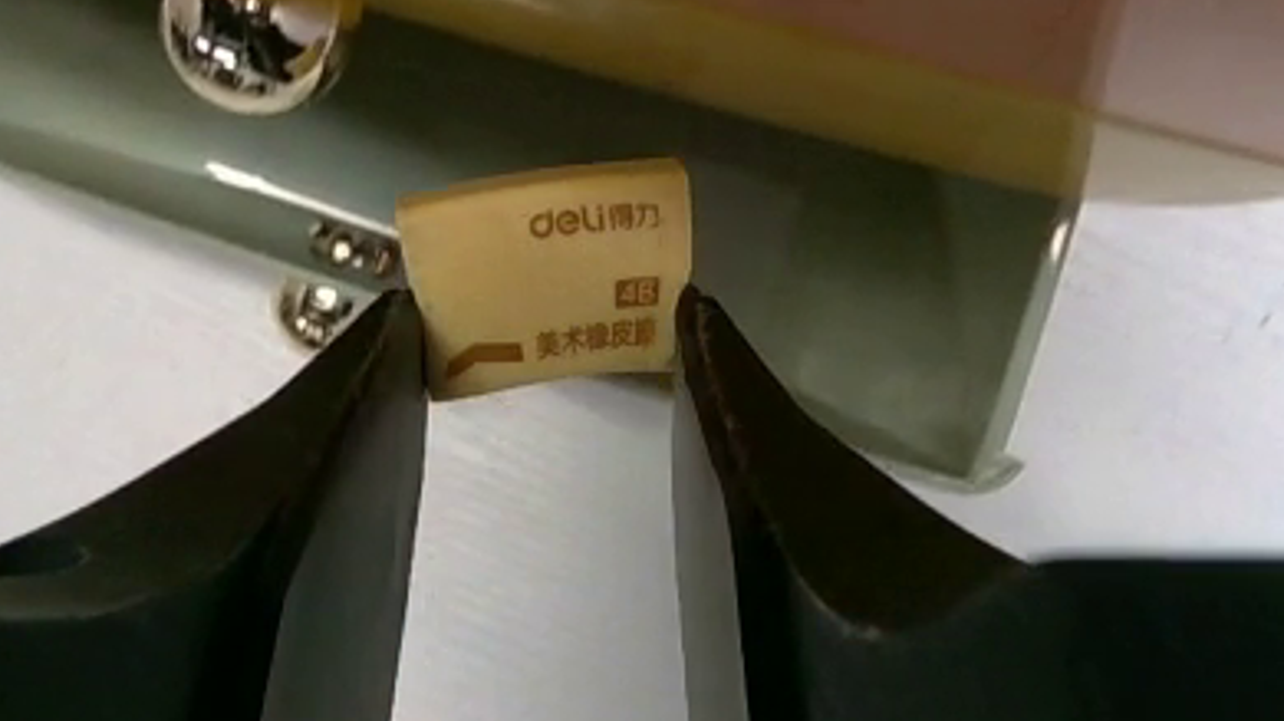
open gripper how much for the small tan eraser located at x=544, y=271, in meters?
0.030 m

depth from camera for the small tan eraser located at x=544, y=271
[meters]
0.142 m

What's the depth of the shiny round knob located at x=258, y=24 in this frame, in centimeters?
14.5 cm

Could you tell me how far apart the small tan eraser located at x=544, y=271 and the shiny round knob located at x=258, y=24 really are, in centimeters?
4.3 cm

